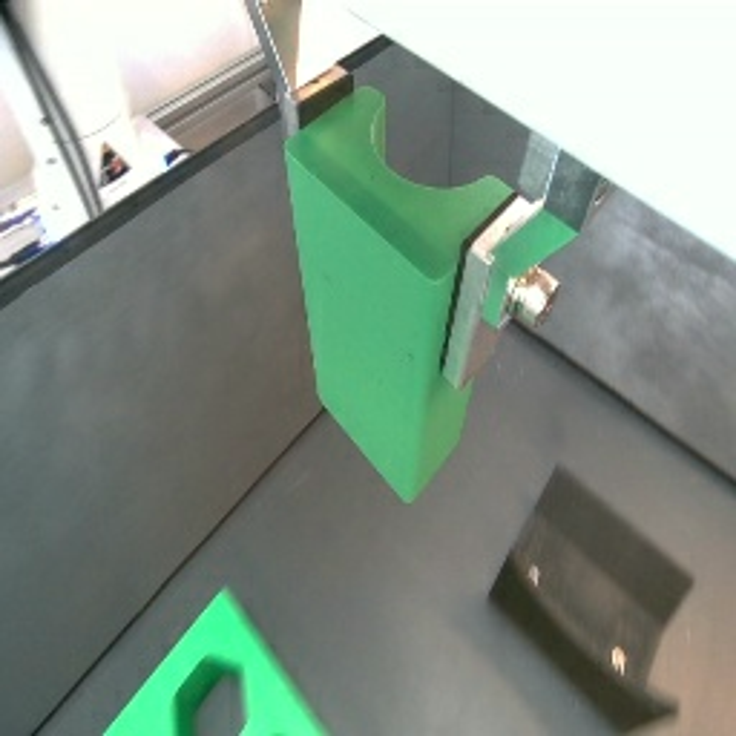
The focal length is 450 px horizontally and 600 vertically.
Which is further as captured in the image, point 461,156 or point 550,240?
point 461,156

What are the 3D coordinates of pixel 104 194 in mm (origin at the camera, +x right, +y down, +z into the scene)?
(-279, -146, 490)

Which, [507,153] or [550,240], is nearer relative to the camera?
[550,240]

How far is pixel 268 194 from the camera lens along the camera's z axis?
1.434 feet

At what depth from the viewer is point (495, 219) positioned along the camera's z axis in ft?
0.386

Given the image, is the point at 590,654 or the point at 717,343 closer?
the point at 590,654

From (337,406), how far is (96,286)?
0.260 metres

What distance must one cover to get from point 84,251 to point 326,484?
25.5 cm

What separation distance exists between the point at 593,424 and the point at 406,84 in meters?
0.356

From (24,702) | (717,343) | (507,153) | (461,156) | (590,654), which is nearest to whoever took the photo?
(590,654)

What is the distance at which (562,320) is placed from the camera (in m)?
0.500

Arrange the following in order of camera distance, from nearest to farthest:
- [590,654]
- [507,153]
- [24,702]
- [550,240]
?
[550,240] < [590,654] < [24,702] < [507,153]

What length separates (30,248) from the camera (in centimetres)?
54.0

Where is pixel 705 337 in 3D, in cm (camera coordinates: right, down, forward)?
(33.8, -2.5, 43.5)

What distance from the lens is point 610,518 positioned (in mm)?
381

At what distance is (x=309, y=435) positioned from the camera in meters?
0.463

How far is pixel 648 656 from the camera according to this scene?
353 mm

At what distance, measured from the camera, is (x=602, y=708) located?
0.334 metres

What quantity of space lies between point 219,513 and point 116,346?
0.141 m

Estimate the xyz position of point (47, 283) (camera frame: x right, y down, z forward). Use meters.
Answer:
(-0.238, -0.050, 0.340)

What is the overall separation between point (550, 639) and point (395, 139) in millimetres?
411

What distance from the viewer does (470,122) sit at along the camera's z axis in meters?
0.552

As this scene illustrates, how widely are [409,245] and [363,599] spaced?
317 millimetres
